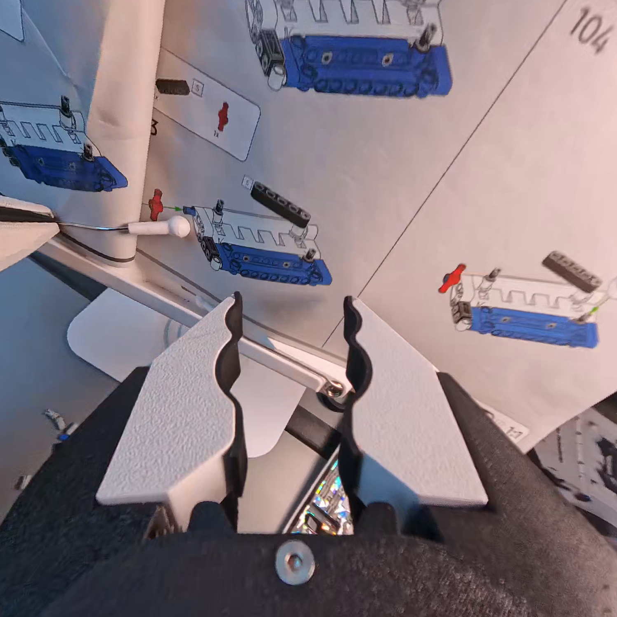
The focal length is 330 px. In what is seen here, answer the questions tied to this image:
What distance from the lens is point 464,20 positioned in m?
0.110

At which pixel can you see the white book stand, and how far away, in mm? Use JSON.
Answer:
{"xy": [276, 359], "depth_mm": 179}

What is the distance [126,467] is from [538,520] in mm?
78

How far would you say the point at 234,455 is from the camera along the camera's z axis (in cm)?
6.8

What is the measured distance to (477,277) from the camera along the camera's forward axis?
0.152 m

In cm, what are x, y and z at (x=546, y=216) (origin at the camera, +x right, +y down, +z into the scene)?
(9.3, -3.5, 13.6)

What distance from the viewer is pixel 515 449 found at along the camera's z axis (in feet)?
0.232

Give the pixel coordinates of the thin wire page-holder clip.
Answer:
(158, 227)

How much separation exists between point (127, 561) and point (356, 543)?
35 mm

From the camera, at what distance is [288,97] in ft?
0.417

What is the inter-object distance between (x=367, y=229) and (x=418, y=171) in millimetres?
28

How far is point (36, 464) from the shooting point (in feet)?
0.817

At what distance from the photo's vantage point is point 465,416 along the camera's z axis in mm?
78

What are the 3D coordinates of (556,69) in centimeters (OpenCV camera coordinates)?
(7.8, -7.4, 11.3)

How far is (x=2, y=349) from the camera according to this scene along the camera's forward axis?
0.917ft

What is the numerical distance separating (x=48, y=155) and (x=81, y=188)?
18mm
